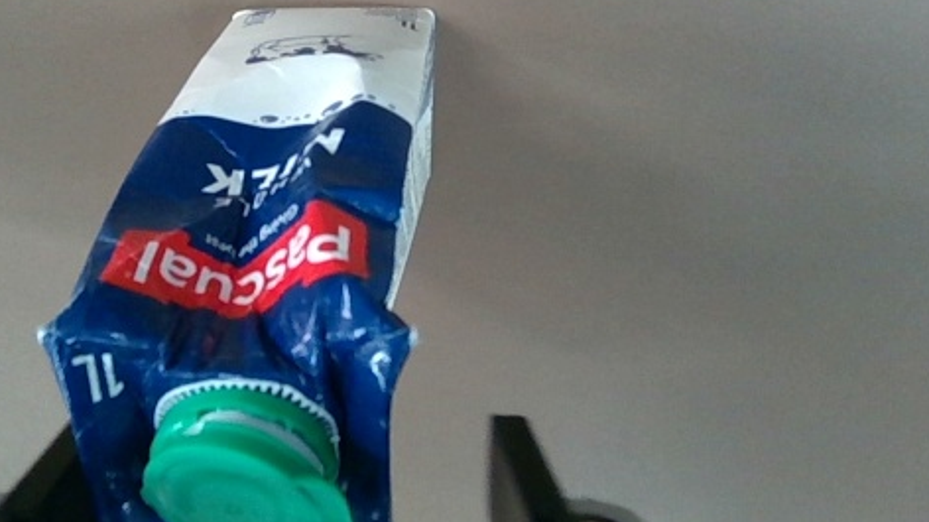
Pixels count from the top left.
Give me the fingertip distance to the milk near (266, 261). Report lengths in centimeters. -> roughly 4.7 cm
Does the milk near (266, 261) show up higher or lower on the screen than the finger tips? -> higher
